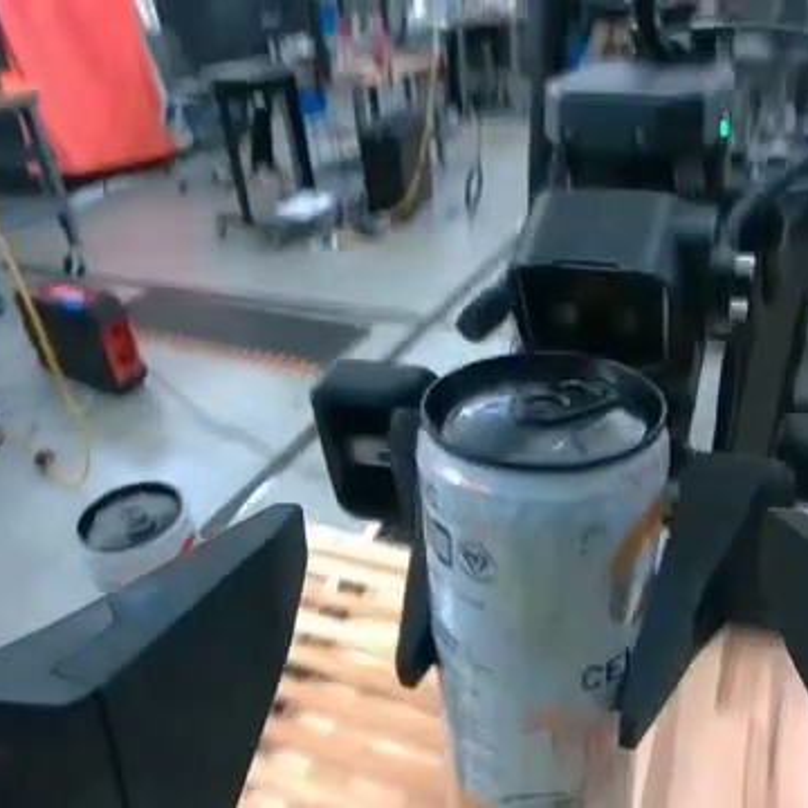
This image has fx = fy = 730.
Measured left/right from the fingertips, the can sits 0.005 metres right.
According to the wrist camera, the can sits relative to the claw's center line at 0.023 metres down.
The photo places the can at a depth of 0.147 metres.
